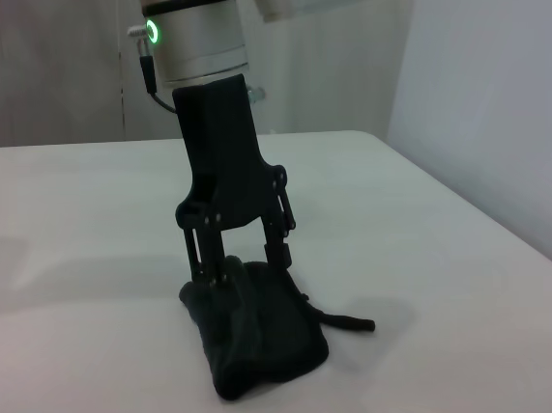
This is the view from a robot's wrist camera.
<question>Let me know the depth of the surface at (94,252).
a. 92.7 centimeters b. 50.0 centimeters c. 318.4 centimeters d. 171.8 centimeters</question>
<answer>b</answer>
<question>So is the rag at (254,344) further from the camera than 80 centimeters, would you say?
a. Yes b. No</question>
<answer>b</answer>
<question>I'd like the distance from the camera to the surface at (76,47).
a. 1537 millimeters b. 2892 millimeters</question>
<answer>a</answer>
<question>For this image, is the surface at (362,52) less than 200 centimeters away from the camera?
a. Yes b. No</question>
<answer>a</answer>
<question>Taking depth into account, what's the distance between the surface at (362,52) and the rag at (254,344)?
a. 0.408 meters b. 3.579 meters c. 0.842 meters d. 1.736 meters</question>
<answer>c</answer>
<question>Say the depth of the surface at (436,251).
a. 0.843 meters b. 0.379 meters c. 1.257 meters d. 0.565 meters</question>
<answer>d</answer>
